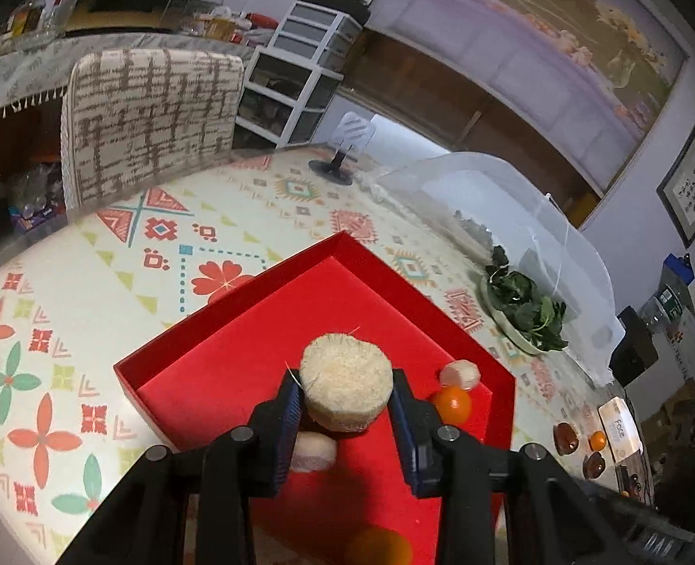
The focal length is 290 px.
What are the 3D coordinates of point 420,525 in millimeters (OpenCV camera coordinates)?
(49, 160, 140)

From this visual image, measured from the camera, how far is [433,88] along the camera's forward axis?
1.281 metres

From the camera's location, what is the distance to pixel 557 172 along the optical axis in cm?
120.1

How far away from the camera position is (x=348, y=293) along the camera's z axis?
0.275m

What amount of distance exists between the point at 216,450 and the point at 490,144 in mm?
1659

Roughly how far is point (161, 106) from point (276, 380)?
0.489 meters

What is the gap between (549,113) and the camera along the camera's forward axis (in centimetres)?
99.1

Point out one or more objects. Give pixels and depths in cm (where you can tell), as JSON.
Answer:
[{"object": "orange", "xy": [598, 439]}, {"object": "chair", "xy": [151, 121], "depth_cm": 36.0}, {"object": "red tray", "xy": [232, 341], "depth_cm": 18.2}, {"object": "clear mesh food cover", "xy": [514, 207]}, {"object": "tissue pack", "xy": [619, 427]}, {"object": "small stand", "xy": [342, 145], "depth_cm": 43.5}]

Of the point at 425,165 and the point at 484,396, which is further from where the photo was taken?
the point at 425,165

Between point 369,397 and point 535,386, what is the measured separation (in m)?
0.367

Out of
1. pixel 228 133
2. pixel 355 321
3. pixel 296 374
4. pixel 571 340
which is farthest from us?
pixel 228 133

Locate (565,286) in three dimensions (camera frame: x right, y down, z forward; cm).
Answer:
(48.8, 0.1, 52.5)

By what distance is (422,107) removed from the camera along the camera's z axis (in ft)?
4.444

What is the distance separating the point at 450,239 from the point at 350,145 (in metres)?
0.244

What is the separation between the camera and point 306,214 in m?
0.347

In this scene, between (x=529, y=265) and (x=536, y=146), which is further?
(x=536, y=146)

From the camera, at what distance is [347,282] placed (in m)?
0.286

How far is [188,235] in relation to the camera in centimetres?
23.0
